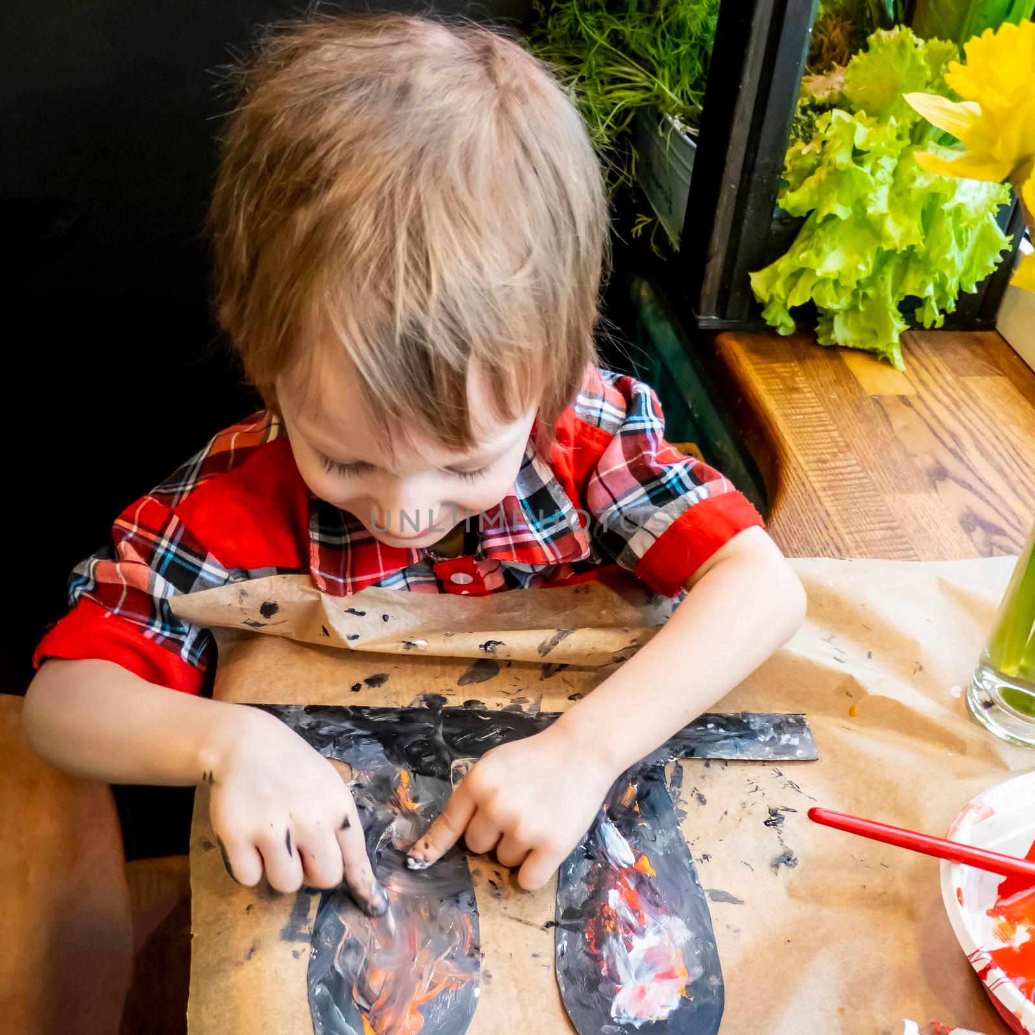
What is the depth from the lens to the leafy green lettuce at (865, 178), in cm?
100.6
